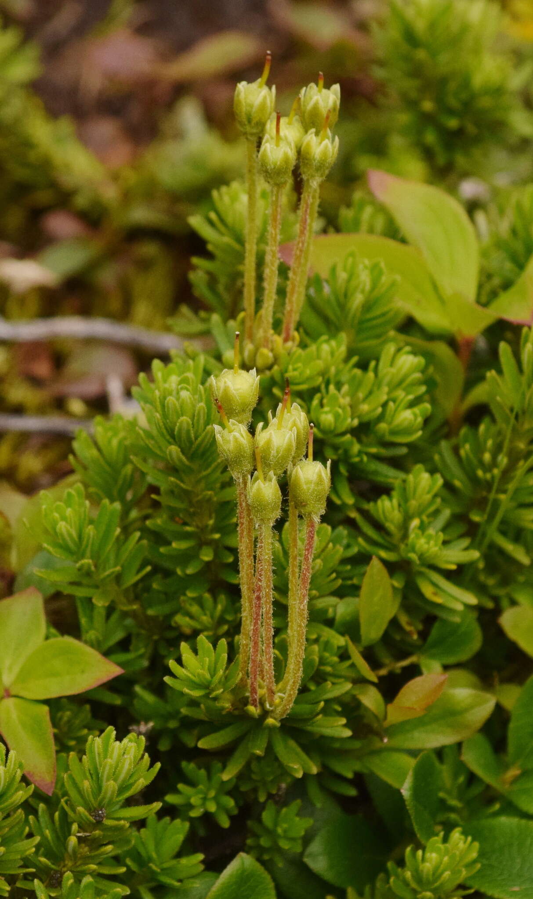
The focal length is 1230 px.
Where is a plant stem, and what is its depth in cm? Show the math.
Location: (244, 574)
Opposite edges: (244, 477), (244, 684)
Span in pixels = 684 - 477 = 207 px
Actual span ≈ 2.1 cm
Depth = focal length · actual span / span in pixels = 1230 · 2.1 / 207 = 12.5 cm
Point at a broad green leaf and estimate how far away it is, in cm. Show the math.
Location: (393, 263)
Opposite edges: (284, 245), (451, 327)
Span in pixels = √((451 - 284)² + (327 - 245)²) = 186 px
Actual span ≈ 2.5 cm
Depth = focal length · actual span / span in pixels = 1230 · 2.5 / 186 = 16.5 cm
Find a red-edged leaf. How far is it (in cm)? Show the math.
Location: (62, 670)
Opposite edges: (14, 679), (114, 663)
Span in pixels = √((114 - 14)² + (679 - 663)²) = 101 px
Actual span ≈ 1.1 cm
Depth = focal length · actual span / span in pixels = 1230 · 1.1 / 101 = 13.4 cm
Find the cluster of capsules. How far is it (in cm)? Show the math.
Location: (259, 522)
Opposite edges: (237, 336), (281, 717)
Span in pixels = √((281 - 237)² + (717 - 336)²) = 384 px
Actual span ≈ 3.8 cm
Depth = focal length · actual span / span in pixels = 1230 · 3.8 / 384 = 12.2 cm
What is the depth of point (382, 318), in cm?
15.3
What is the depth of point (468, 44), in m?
0.22
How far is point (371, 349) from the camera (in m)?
0.16
